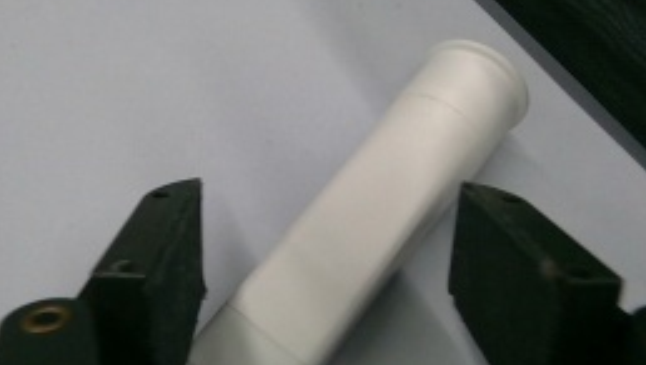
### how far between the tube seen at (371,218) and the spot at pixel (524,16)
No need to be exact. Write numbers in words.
ten centimetres

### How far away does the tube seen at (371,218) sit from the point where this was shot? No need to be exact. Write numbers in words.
ten centimetres

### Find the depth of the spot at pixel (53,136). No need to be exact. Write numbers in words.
thirteen centimetres

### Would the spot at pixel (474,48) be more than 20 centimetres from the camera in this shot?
no

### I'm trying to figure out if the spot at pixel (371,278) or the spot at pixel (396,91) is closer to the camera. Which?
the spot at pixel (371,278)

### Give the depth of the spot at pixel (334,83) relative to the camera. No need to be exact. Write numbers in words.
fifteen centimetres

